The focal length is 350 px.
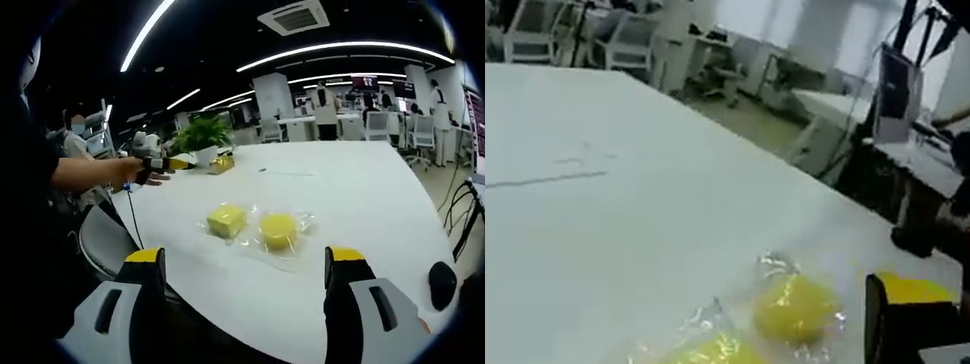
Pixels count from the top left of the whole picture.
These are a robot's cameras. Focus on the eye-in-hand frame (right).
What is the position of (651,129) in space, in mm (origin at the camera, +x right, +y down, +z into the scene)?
(-165, -112, 742)

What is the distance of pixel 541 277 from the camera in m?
0.294

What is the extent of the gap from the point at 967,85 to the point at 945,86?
31.5cm

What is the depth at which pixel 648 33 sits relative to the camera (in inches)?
115.84

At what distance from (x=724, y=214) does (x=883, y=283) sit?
42.7 cm

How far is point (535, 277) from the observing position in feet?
0.955

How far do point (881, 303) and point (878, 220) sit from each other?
0.653m

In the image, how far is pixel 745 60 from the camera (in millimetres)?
5044

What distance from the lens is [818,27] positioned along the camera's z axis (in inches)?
180.29

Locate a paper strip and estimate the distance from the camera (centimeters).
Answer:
(512,170), 41.5 centimeters

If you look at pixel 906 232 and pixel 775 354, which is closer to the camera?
pixel 775 354

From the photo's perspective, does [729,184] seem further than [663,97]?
No

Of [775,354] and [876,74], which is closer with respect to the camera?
[775,354]

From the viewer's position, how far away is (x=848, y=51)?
14.502 ft

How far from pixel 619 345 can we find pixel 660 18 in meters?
3.461

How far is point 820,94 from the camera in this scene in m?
2.401

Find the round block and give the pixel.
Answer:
(793,307)

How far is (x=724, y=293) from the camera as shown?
37.6 centimetres

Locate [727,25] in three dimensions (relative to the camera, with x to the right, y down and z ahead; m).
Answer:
(0.054, -2.534, 5.338)
